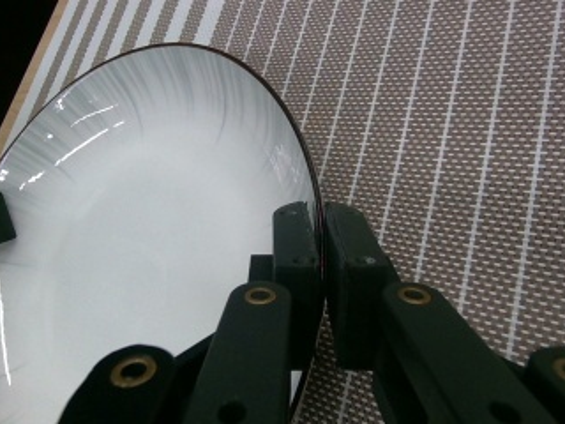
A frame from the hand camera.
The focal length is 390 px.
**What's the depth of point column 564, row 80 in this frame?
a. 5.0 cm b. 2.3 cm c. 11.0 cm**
c.

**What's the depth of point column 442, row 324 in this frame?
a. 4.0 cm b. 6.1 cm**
b.

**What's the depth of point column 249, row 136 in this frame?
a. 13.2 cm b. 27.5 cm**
a.

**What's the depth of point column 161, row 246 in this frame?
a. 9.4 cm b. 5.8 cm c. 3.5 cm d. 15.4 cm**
d.

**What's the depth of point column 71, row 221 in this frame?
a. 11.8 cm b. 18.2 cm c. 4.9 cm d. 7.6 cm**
b.

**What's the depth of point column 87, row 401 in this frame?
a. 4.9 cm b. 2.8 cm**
a.

